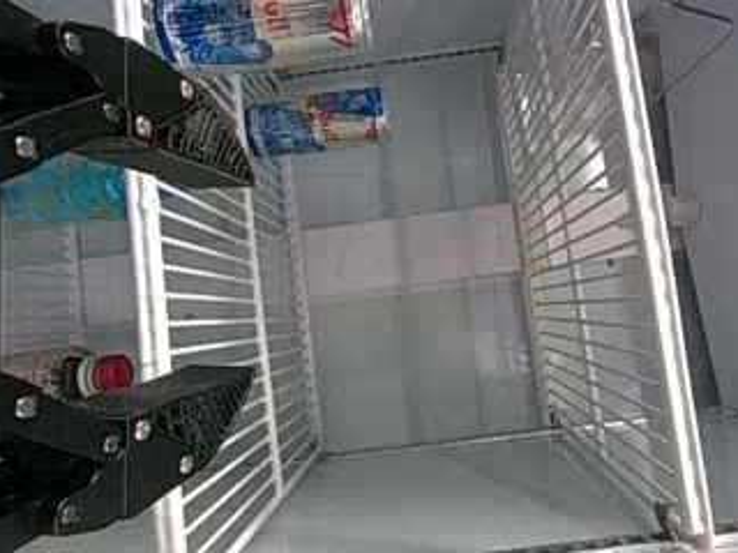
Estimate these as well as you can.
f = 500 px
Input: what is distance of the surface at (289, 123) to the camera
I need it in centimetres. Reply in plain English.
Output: It's about 47.1 cm away.
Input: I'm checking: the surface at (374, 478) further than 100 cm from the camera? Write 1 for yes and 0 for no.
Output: 0
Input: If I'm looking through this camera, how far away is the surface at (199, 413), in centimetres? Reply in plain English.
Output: I'd estimate 14.5 cm.
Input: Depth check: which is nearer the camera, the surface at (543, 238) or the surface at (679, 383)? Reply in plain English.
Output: The surface at (679, 383) is closer.
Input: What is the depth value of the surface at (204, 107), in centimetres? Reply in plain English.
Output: The depth is 15.4 cm.
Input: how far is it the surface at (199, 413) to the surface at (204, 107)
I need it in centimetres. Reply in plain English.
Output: approx 8.9 cm
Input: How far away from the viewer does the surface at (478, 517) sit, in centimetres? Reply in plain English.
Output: Around 36.5 cm.
